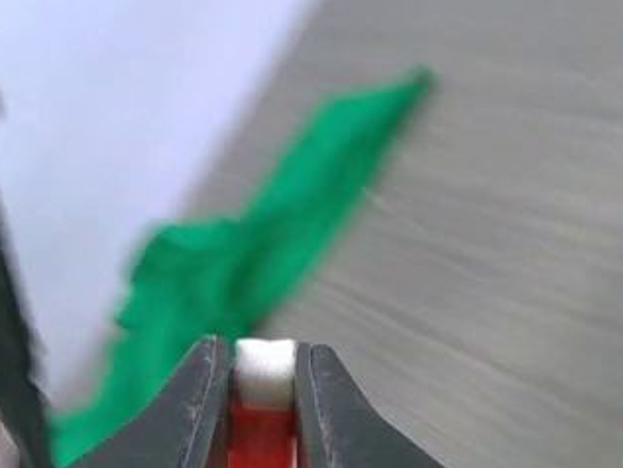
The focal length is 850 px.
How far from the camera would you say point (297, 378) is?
5.0 inches
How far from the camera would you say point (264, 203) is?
25.3 inches
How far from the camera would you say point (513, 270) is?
19.0 inches
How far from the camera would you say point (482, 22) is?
24.6 inches
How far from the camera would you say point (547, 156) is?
20.1 inches
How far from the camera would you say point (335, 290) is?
22.9 inches
